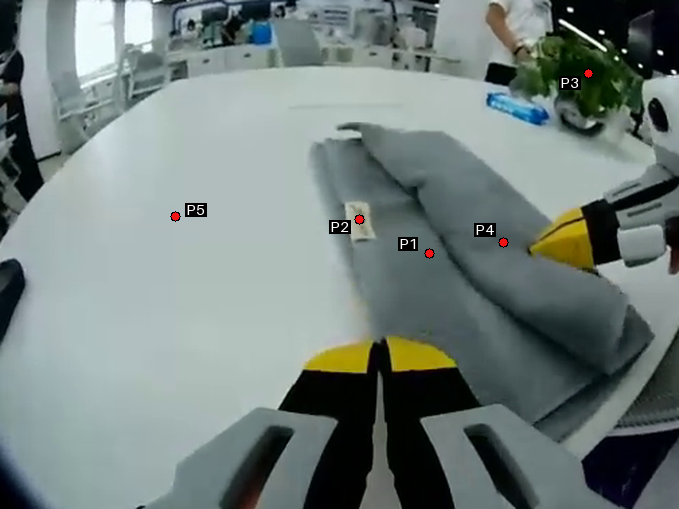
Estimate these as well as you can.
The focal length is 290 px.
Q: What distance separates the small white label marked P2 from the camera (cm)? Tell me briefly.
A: Estimated at 20.3 cm.
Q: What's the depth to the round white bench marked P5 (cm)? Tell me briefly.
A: About 21.5 cm from the camera.
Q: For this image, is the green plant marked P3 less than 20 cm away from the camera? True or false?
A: False.
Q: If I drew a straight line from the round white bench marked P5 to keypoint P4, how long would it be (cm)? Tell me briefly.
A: About 25.9 cm, straight-line.
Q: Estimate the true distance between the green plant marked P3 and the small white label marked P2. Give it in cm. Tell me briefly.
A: Looks like 77.4 cm.
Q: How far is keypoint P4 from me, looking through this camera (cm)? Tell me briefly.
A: Roughly 17.4 cm from the viewpoint.
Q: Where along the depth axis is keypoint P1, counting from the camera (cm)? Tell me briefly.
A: About 18.0 cm.
